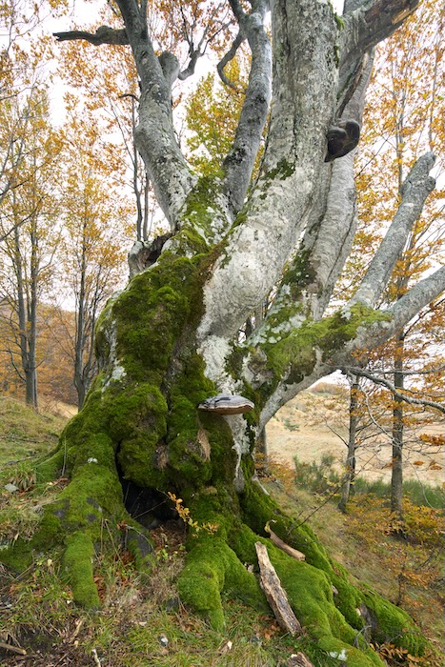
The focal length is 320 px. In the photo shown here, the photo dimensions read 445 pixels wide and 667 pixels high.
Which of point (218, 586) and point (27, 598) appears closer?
point (27, 598)

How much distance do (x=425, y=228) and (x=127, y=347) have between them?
8405mm

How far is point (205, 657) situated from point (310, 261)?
12.9 ft

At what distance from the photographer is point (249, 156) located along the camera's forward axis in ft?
16.6

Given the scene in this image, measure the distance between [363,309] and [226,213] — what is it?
2292 millimetres

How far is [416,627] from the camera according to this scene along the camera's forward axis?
323cm

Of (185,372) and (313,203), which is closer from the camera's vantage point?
(185,372)

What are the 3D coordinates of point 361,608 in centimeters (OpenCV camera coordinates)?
(128, 254, 299)

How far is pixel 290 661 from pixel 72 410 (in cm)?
2030

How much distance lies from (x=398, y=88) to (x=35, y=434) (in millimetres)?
12212

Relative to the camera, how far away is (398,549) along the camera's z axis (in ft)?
22.6

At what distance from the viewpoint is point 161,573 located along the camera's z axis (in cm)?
218

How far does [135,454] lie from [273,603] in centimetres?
147

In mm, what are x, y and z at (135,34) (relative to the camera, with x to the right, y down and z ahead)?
(-1527, -5259, 5699)

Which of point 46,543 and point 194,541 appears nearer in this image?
point 46,543

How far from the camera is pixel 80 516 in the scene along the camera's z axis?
217 cm

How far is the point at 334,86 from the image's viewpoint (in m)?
3.59

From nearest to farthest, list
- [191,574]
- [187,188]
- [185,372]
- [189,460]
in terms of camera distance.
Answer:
[191,574], [189,460], [185,372], [187,188]

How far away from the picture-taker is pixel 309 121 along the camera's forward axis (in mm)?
3584

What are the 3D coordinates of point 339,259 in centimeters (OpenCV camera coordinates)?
(163, -103, 451)

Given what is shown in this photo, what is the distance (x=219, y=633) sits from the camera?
1.97m

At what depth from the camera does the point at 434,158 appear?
17.4 feet

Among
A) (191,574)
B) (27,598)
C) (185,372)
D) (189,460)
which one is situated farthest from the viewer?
(185,372)
